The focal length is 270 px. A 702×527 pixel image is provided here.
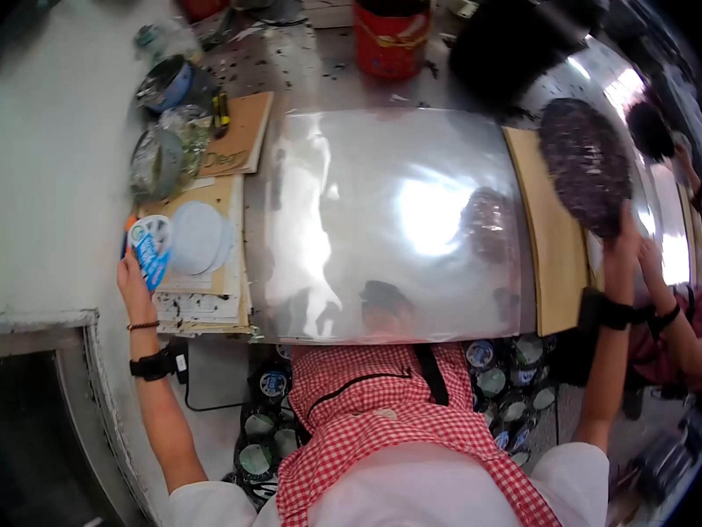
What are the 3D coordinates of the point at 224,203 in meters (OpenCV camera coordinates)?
(-0.247, -0.119, 0.482)

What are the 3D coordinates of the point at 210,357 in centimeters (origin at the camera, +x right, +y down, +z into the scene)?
(-46.3, 31.2, 76.9)

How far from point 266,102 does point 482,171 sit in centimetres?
47.8

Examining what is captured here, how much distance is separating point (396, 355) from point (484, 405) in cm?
77.1

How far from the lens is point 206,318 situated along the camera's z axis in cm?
47.2

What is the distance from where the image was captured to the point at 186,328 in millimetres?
477

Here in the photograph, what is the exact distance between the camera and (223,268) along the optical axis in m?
0.47

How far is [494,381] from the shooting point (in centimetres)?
100.2

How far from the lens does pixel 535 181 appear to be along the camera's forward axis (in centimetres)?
42.7

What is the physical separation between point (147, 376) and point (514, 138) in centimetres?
77.0

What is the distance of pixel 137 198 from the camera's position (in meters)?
0.47

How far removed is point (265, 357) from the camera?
3.547 ft

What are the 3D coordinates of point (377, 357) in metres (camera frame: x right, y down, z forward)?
(0.054, 0.183, 0.507)

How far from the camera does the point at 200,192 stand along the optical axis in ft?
1.62

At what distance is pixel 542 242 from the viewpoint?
1.389 feet

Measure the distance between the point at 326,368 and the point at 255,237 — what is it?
0.29 m
